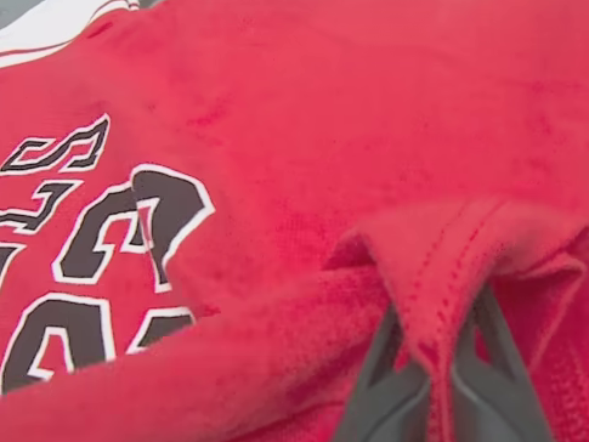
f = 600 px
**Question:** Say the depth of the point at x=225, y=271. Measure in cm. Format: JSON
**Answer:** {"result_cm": 18}

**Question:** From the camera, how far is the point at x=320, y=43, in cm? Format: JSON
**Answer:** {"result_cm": 23}

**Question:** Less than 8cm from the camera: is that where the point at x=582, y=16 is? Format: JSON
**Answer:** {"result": false}

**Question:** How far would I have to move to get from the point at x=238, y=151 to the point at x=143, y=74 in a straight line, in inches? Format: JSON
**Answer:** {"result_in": 3}

